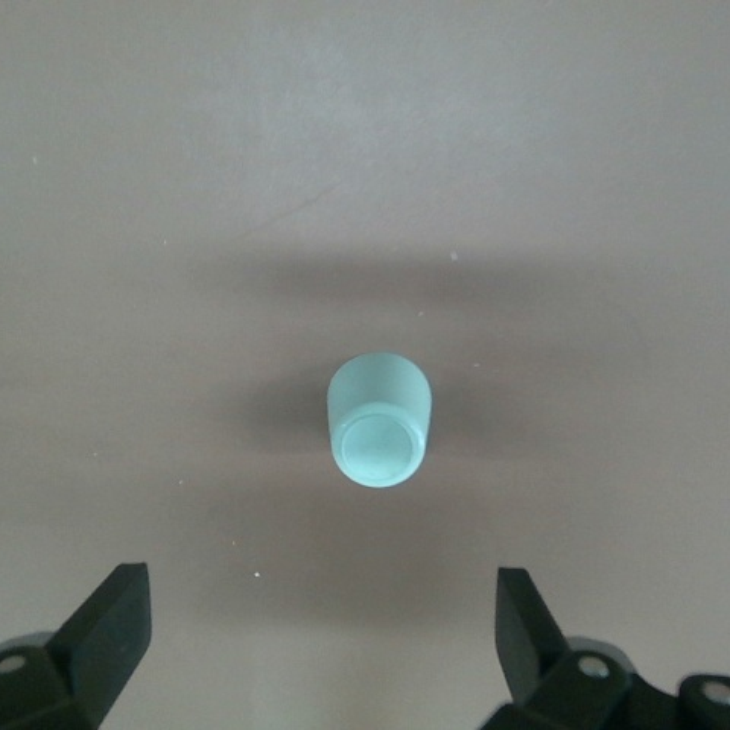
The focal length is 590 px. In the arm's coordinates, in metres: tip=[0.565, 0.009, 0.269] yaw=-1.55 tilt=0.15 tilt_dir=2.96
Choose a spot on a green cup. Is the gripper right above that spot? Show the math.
Green cup: at (379, 418)
Spot straight below the gripper: (361, 352)
Error right in the picture ≈ 0.014 m
Error up in the picture ≈ -0.019 m
Picture right, in the arm's axes = (cos(yaw), sin(yaw)) = (cos(-1.55), sin(-1.55)) = (0.021, -1.000)
Picture up, in the arm's axes = (-sin(yaw), cos(yaw)) = (1.000, 0.021)
Move = error right · picture right + error up · picture up = 0.014 · (0.021, -1.000) + (-0.019) · (1.000, 0.021) = (-0.019, -0.014) m
New position = tip + move = (0.565, 0.009) + (-0.019, -0.014) = (0.546, -0.005) m
Length of the move = √((-0.019)² + (-0.014)²) = 0.024 m
Lined up (within 0.02 m)? 0.024 ≥ 0.02, so no
